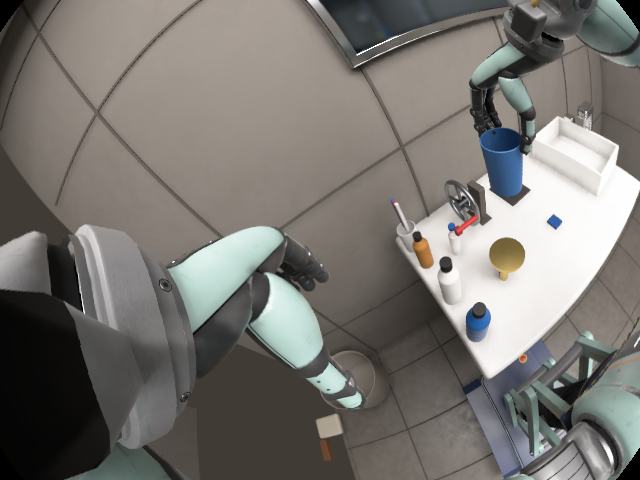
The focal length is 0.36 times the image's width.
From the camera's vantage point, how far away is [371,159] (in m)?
0.621

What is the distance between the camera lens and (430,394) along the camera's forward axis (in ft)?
3.426

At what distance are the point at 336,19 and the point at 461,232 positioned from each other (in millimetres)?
637

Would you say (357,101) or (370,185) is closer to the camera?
(357,101)

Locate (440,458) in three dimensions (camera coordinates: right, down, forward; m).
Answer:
(0.672, 1.218, 0.734)

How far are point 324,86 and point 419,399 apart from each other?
1.572 meters

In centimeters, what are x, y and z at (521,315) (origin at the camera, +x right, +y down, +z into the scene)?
(52.0, 19.5, 40.9)

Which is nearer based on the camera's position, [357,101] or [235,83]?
[235,83]

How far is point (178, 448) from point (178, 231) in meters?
2.460

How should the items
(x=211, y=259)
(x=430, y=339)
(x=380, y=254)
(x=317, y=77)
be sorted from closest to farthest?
(x=211, y=259) < (x=317, y=77) < (x=380, y=254) < (x=430, y=339)

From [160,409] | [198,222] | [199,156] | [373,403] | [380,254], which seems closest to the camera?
[160,409]

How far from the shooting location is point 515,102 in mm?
146

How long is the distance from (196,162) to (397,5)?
675 millimetres

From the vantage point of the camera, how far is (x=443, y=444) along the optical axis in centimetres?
78.7

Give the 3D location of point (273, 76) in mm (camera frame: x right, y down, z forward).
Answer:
(-109, -383, 437)

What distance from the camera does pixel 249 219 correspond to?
65.0cm

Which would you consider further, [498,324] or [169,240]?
[169,240]

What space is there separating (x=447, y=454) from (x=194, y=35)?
1980 mm

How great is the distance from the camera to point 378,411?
1.139 metres

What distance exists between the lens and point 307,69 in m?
0.442

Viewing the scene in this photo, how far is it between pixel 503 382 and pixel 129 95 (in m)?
1.781

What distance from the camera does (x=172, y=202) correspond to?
0.557 metres

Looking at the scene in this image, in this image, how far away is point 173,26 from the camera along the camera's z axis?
0.287 metres
